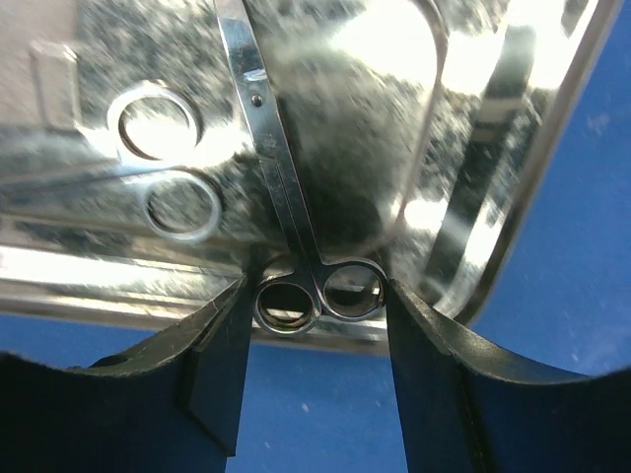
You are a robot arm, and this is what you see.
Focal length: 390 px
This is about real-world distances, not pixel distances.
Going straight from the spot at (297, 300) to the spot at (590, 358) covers 13.6 centimeters.
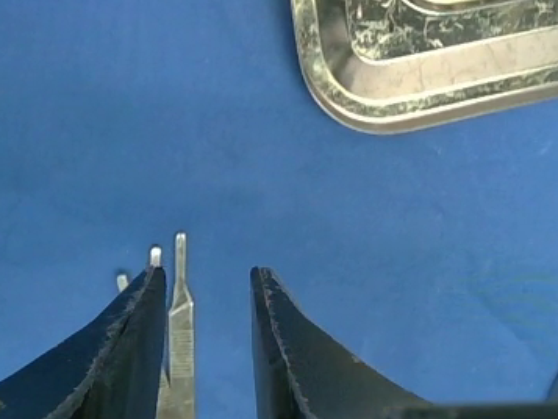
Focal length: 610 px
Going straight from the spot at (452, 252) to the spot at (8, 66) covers 17.8 centimeters.
